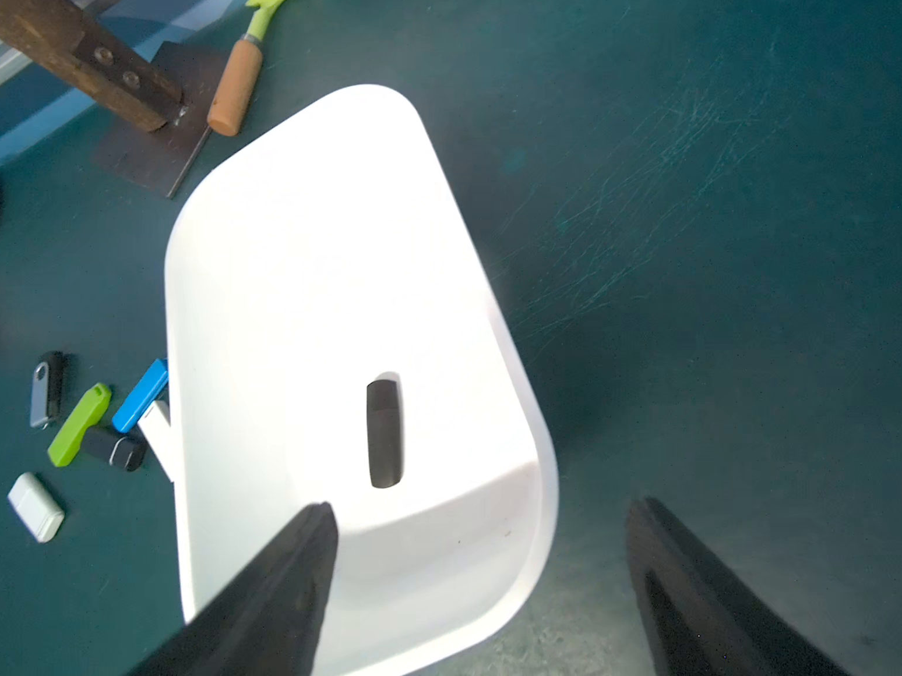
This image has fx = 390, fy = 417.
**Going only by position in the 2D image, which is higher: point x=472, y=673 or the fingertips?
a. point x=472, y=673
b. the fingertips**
b.

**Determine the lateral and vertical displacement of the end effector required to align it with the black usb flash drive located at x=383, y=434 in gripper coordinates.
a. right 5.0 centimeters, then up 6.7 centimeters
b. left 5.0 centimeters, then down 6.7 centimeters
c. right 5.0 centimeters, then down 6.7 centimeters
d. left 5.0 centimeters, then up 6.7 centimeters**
b.

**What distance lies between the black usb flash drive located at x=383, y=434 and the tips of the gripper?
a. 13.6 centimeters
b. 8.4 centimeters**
a.

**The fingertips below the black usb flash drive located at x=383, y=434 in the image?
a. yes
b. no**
a.

